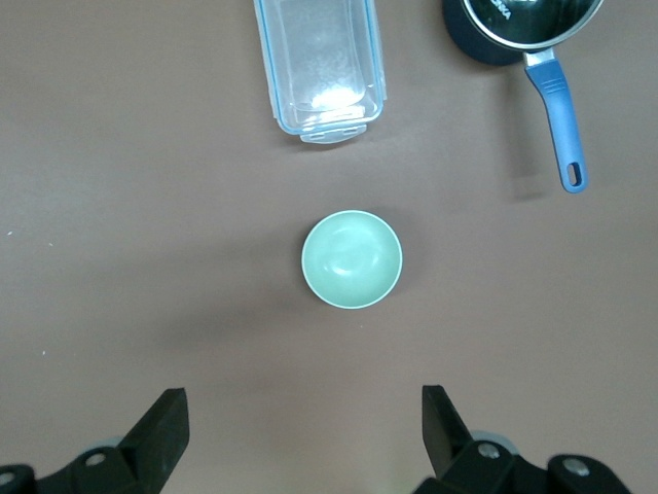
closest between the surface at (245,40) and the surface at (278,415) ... The surface at (245,40)
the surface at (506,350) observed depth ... 606 millimetres
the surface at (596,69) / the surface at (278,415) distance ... 678 millimetres
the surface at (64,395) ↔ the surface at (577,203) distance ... 826 millimetres
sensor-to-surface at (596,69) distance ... 535 millimetres
